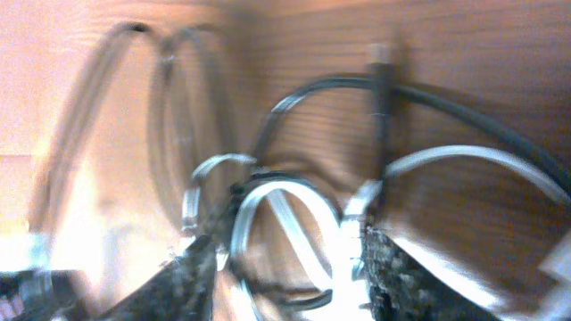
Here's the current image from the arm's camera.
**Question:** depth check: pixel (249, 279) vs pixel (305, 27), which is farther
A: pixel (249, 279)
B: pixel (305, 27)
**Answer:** A

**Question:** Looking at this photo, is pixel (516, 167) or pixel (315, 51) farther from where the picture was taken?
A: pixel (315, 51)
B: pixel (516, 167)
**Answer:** A

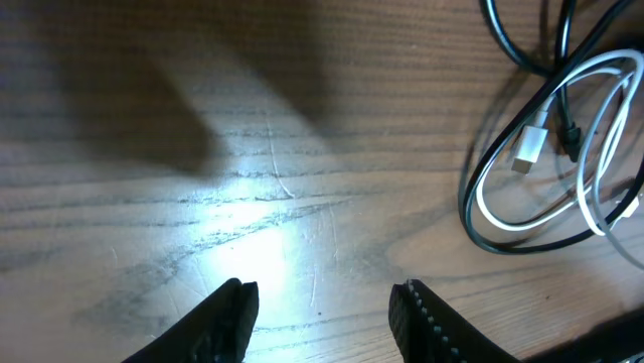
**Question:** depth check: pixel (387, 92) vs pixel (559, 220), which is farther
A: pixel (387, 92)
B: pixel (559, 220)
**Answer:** B

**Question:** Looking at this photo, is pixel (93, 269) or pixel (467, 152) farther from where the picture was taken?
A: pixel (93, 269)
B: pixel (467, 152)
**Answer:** B

